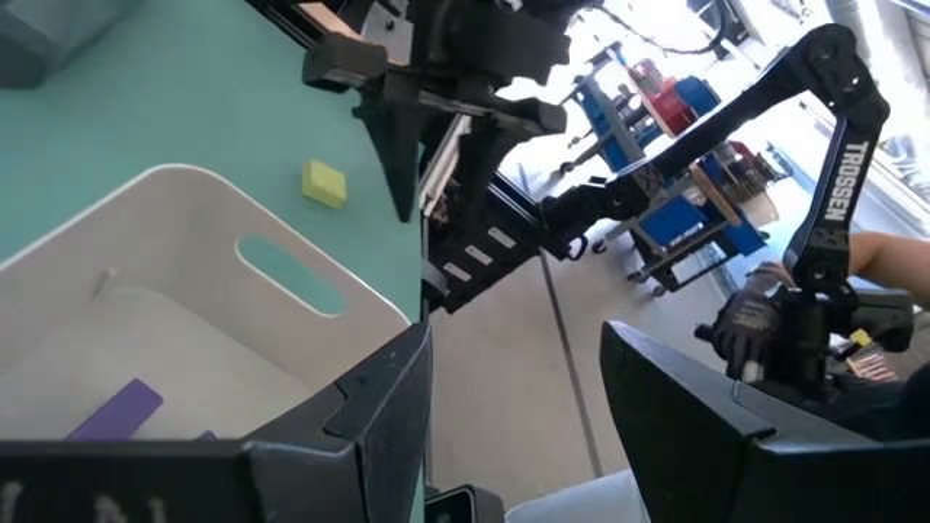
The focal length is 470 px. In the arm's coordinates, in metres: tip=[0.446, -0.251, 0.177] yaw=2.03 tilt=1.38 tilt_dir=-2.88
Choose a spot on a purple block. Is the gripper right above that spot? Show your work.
Purple block: pixel (116, 410)
Spot straight below the gripper: below the picture
Error right in the picture ~ -0.052 m
Error up in the picture ~ 0.032 m
Picture right, in the arm's axes = (cos(yaw), sin(yaw)) = (cos(2.03), sin(2.03)) = (-0.443, 0.896)
Picture up, in the arm's axes = (-sin(yaw), cos(yaw)) = (-0.896, -0.443)
Move = error right * picture right + error up * picture up = -0.052 * (-0.443, 0.896) + 0.032 * (-0.896, -0.443) = (-0.006, -0.061) m
Target = tip + move = (0.446, -0.251) + (-0.006, -0.061) = (0.440, -0.312) m
Length of the move = sqrt((-0.006)**2 + (-0.061)**2) = 0.061 m
Lined up (within 0.02 m)? 0.061 >= 0.02, so no
